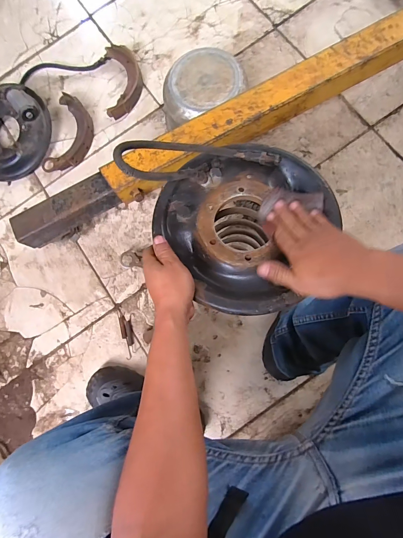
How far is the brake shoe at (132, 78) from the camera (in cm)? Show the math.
Edges: (116, 45), (117, 120)
True size parallel to the image plane ≈ 21.5 cm
Apparent size = √((117 − 116)² + (120 − 45)²) = 75 px
Focal length ≈ 290 px
Distance from the camera = focal length × true size / apparent size = 290 × 21.5 / 75 = 83.1 cm
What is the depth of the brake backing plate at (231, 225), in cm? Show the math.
Edges: (151, 226), (343, 226)
True size parallel to the image plane ≈ 28.4 cm
Apparent size = 343 − 151 = 192 px
Distance from the camera = focal length × true size / apparent size = 290 × 28.4 / 192 = 42.9 cm
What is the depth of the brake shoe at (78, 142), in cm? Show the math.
Edges: (68, 93), (46, 172)
True size parallel to the image plane ≈ 23.1 cm
Apparent size = √((68 − 46)² + (172 − 93)²) = 82 px
Distance from the camera = focal length × true size / apparent size = 290 × 23.1 / 82 = 81.7 cm
